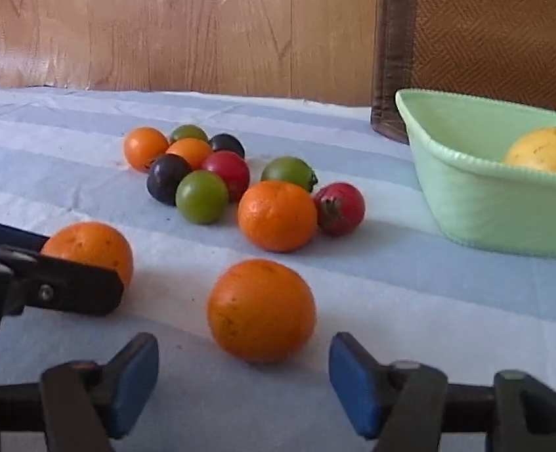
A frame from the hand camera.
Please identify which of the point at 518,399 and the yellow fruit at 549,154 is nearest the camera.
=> The point at 518,399.
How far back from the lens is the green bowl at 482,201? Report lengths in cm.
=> 23 centimeters.
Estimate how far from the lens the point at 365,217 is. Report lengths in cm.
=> 28 centimeters.
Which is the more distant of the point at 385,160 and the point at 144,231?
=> The point at 385,160.
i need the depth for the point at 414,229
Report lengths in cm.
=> 27 centimeters.
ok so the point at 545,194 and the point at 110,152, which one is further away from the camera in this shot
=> The point at 110,152.
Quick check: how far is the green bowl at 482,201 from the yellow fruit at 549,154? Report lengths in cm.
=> 7 centimeters.
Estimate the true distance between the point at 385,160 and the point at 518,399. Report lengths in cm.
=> 31 centimeters.
